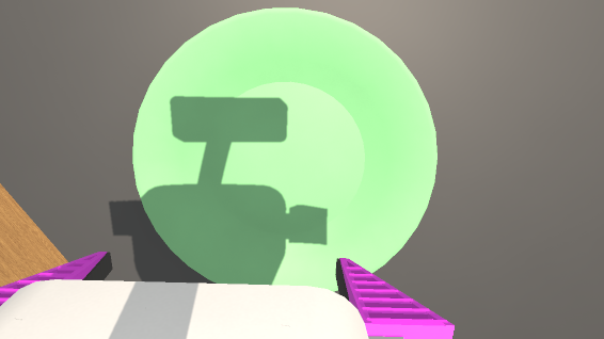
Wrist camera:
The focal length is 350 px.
In this photo, of the spot at pixel (584, 77) and the spot at pixel (547, 304), the one closer to the camera is the spot at pixel (584, 77).
Between the spot at pixel (47, 42) and the spot at pixel (126, 200), the one more in the foreground is the spot at pixel (47, 42).
From the viewpoint of this photo, the plate at (284, 149) is 9.6 inches away.
The camera's distance to the spot at pixel (108, 123) comes out to 9.3 inches.
Measured from the camera, the spot at pixel (176, 180) is 9.4 inches away.
In the real scene, the plate at (284, 149) and the spot at pixel (126, 200) are separated by 4.8 inches, point to point.
